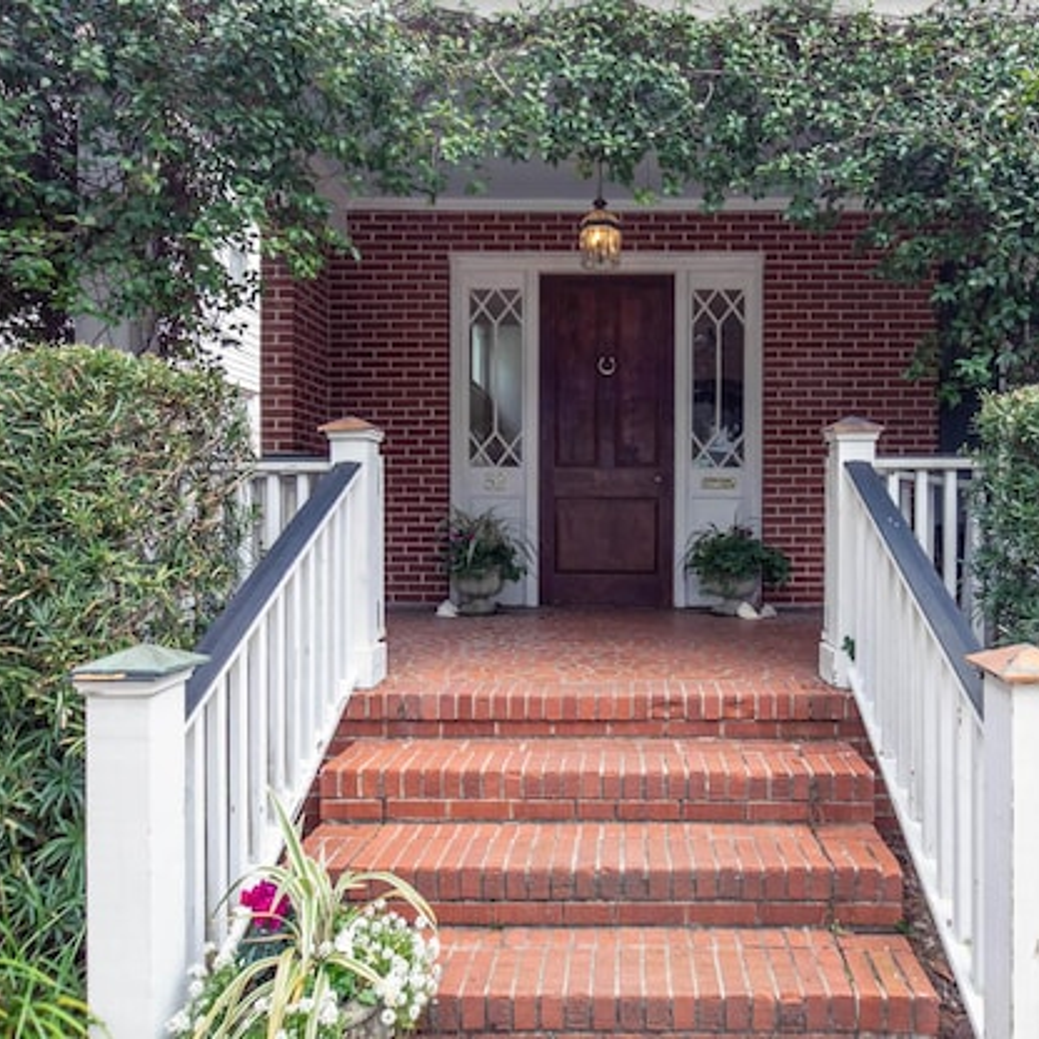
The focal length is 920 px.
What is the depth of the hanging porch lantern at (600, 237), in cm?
490.6
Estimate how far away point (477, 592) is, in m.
5.695
